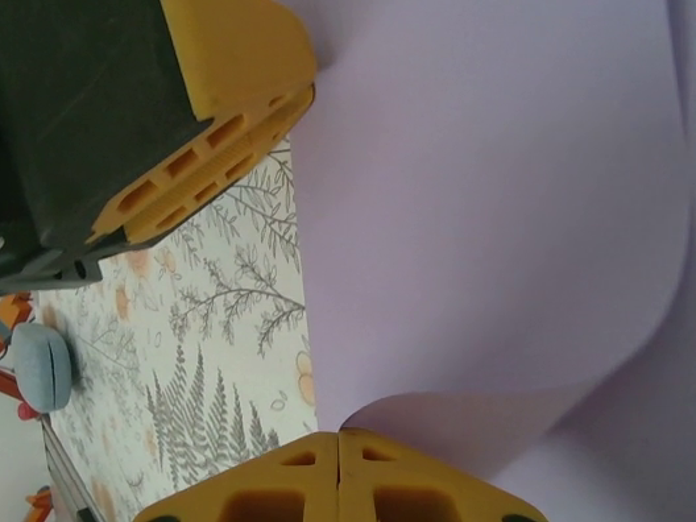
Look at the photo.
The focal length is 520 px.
Measured from the camera, is the spot at pixel (182, 371) farther than the spot at pixel (435, 516)? Reply YES or NO. YES
Less than 10 centimetres from the camera: is that where the spot at pixel (303, 517) is? Reply YES or NO. YES
I'd like to know how much farther the spot at pixel (252, 404) is than the spot at pixel (342, 451) from where the camera is. A rough figure will do. 10 centimetres
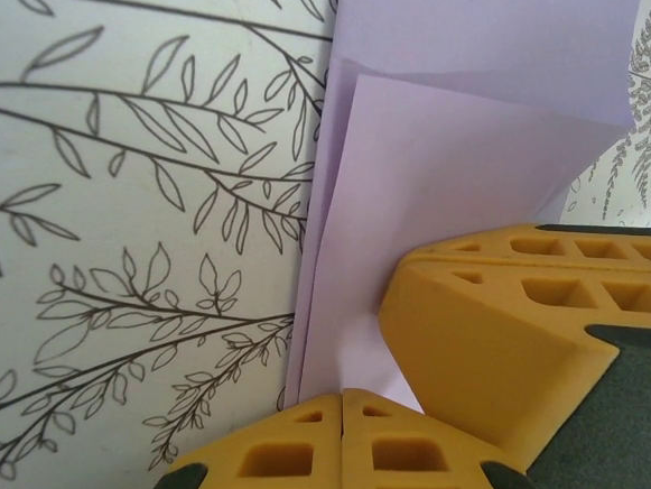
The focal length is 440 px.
Measured from the camera, is the spot at pixel (262, 114) farther than the spot at pixel (514, 6)? Reply YES or NO. NO
Less than 22 centimetres from the camera: is that where the spot at pixel (511, 66) is? Reply YES or NO. YES
I'd like to know how much farther the spot at pixel (319, 386) is than the spot at pixel (634, 450) from where the camera is. A rough figure will do. 3 centimetres
